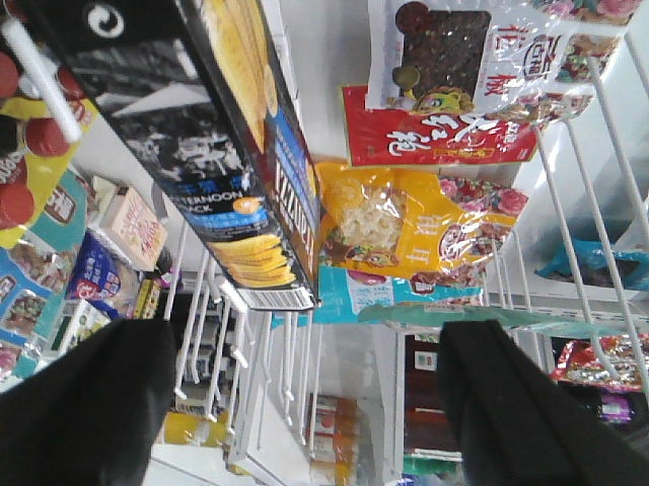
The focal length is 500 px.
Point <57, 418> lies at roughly 8.2 cm from the camera.
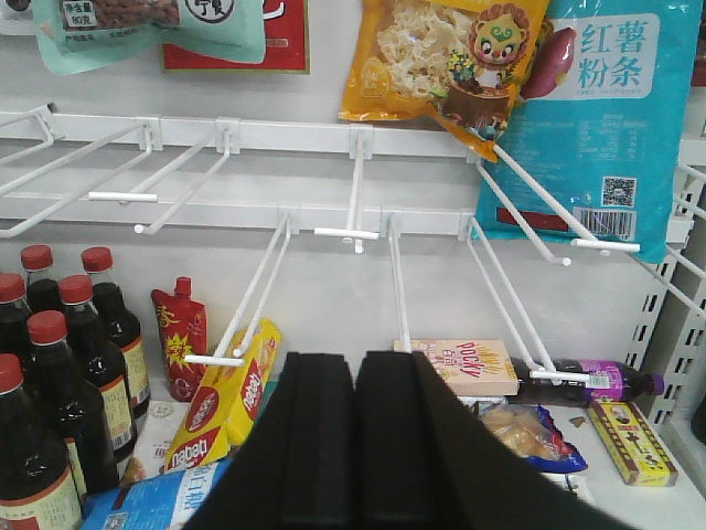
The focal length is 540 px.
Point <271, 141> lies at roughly 61.0 cm from the camera.
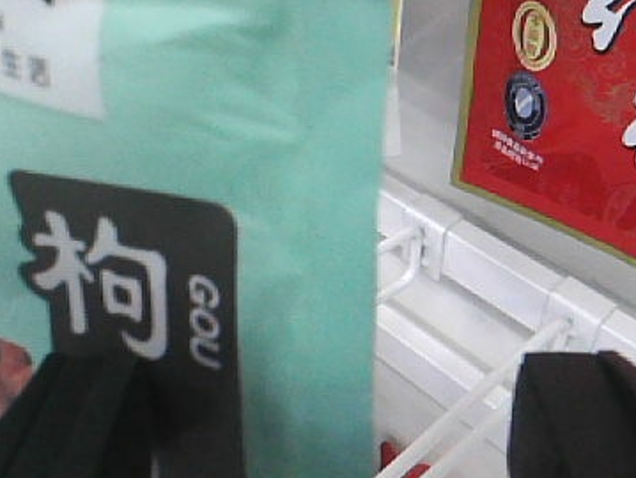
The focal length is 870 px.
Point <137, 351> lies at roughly 11.8 cm from the camera.
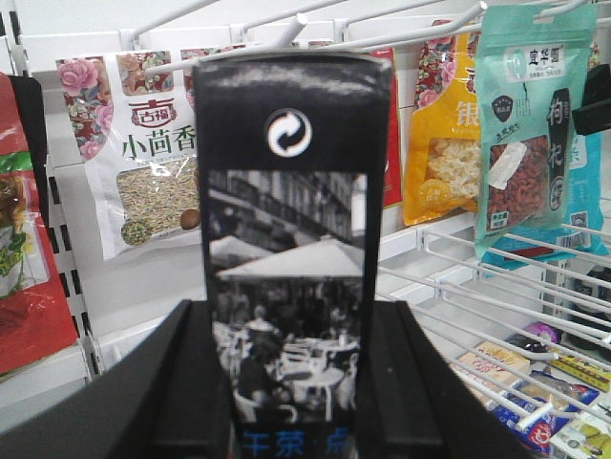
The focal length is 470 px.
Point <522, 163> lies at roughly 39.0 cm from the camera.
